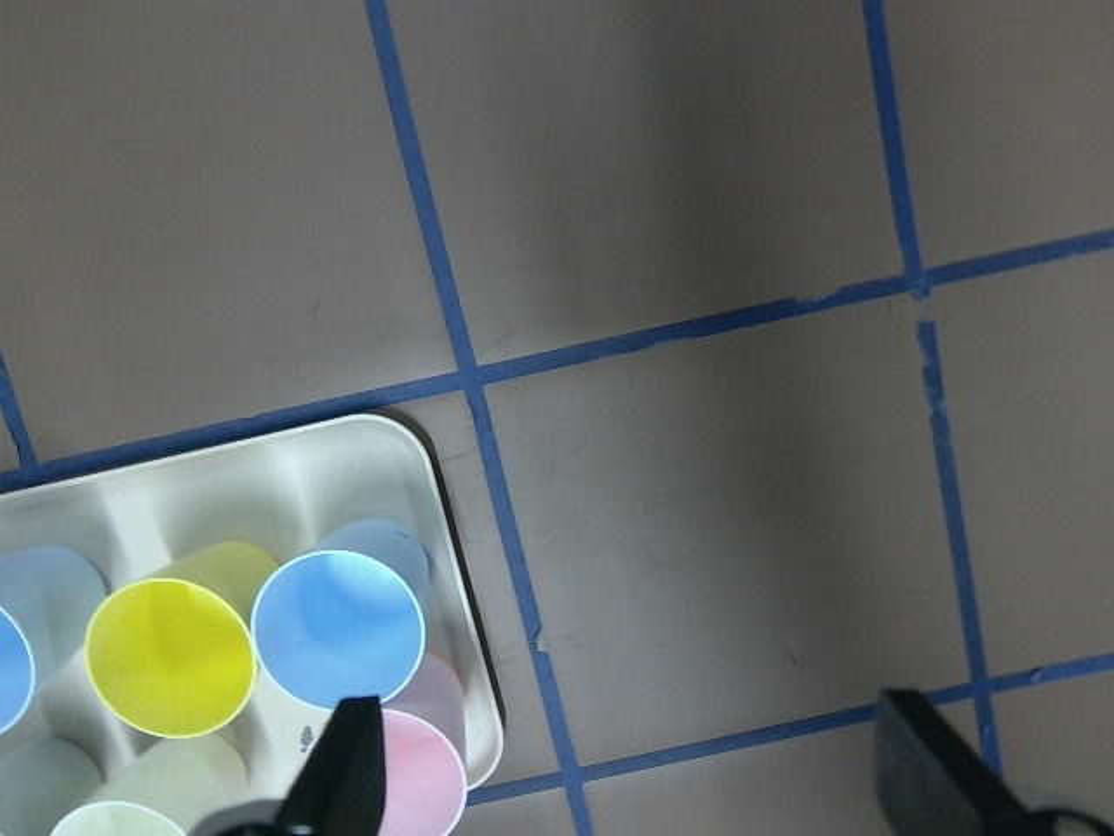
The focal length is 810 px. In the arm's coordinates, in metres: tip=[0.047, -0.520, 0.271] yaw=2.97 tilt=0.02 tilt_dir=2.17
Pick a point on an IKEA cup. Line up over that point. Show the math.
IKEA cup: pixel (167, 643)
Going straight down, the gripper lands at: (579, 460)
Gap right in the image ≈ -0.198 m
Gap up in the image ≈ -0.072 m
Image right, in the arm's axes = (cos(yaw), sin(yaw)) = (cos(2.97), sin(2.97)) = (-0.985, 0.171)
Image up, in the arm's axes = (-sin(yaw), cos(yaw)) = (-0.171, -0.985)
Move = gap right × image right + gap up × image up = -0.198 × (-0.985, 0.171) + (-0.072) × (-0.171, -0.985) = (0.207, 0.037) m
Goal = tip + move = (0.047, -0.520) + (0.207, 0.037) = (0.254, -0.483) m
Distance to move = √(0.207² + 0.037²) = 0.210 m
Lined up before moving (within 0.02 m)? 0.210 ≥ 0.02, so no
